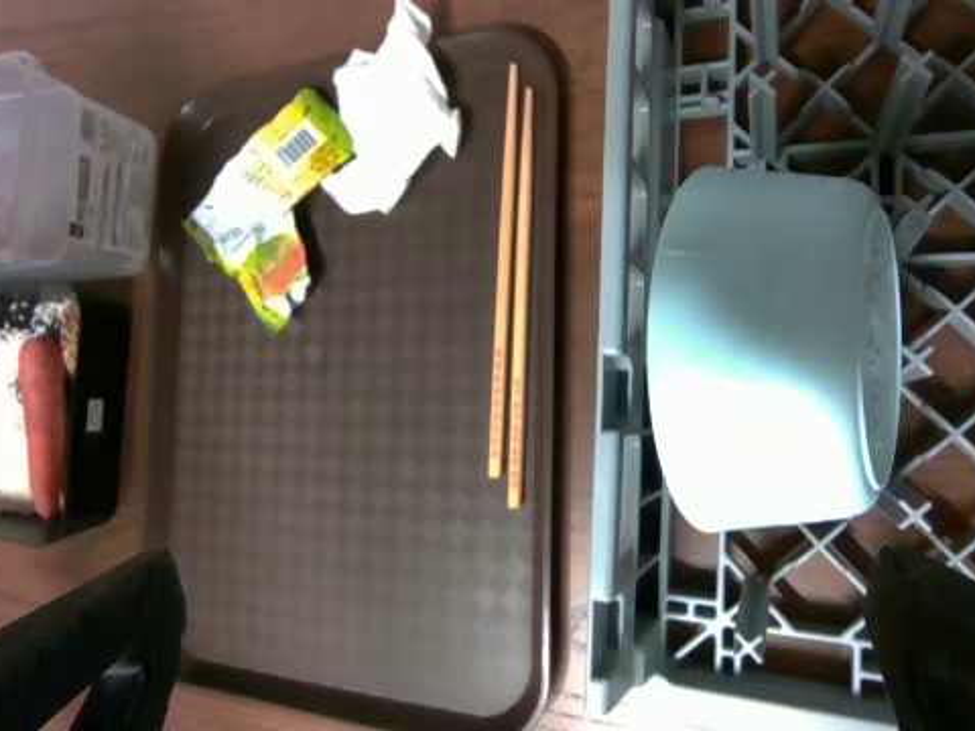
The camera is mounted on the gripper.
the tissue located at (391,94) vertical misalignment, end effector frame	up 2.1 inches
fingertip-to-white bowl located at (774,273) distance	4.3 inches
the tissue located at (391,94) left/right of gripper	left
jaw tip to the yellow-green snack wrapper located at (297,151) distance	15.5 inches
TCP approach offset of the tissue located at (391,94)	13.8 inches
